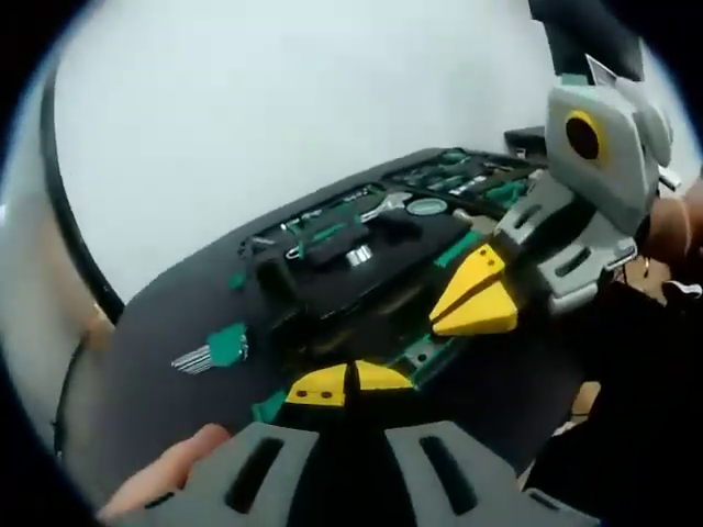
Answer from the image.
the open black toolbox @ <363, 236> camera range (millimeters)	269
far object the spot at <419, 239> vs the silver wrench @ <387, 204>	silver wrench @ <387, 204>
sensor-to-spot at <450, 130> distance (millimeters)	809
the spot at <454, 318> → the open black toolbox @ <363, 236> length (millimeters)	172
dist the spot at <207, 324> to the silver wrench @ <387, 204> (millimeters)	304
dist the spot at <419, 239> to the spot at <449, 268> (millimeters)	55
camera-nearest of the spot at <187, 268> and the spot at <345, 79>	spot at <187, 268>
